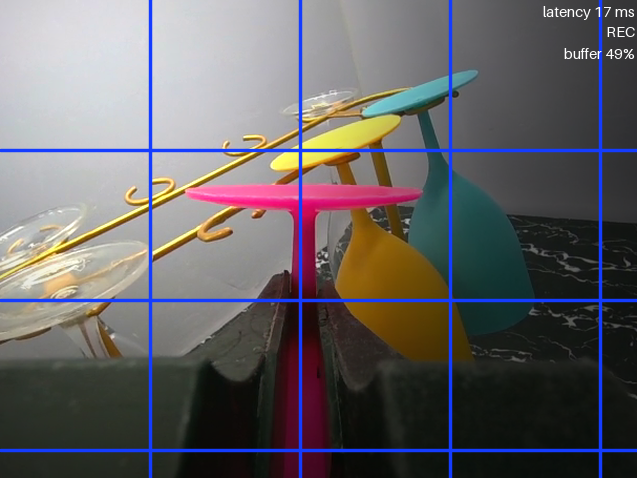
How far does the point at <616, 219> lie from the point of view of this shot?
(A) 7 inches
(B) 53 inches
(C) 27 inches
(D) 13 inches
C
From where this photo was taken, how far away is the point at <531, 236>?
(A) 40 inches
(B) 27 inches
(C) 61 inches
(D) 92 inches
B
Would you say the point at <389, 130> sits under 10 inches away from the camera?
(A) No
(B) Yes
B
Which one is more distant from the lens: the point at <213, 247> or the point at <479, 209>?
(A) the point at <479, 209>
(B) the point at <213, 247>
B
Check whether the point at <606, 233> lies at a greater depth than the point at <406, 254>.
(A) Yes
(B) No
A
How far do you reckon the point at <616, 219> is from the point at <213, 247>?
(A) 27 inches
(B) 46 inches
A
